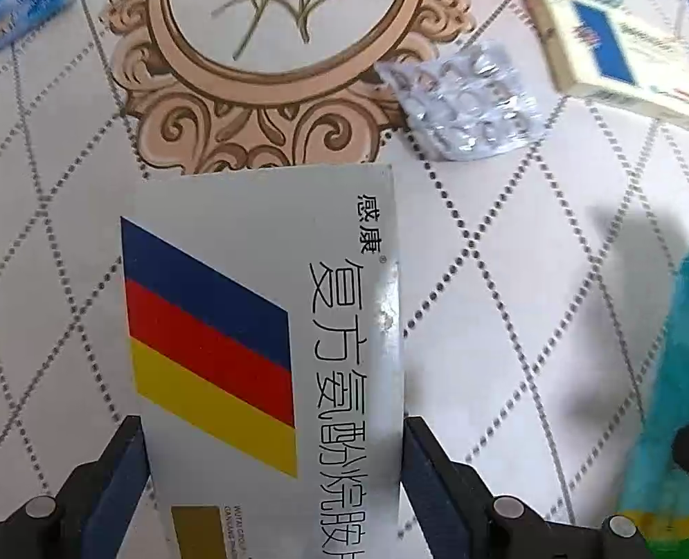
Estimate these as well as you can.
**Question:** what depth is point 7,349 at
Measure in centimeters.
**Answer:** About 24.6 centimeters.

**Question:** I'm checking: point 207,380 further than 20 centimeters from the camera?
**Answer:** no

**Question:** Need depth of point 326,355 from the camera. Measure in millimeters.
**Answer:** It's 107 millimeters away.

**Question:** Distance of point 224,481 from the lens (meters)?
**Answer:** That's 0.101 meters.

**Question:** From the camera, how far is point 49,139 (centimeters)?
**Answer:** Its depth is about 26.9 centimeters.

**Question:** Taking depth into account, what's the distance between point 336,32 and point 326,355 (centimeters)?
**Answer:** About 27.9 centimeters, straight-line.

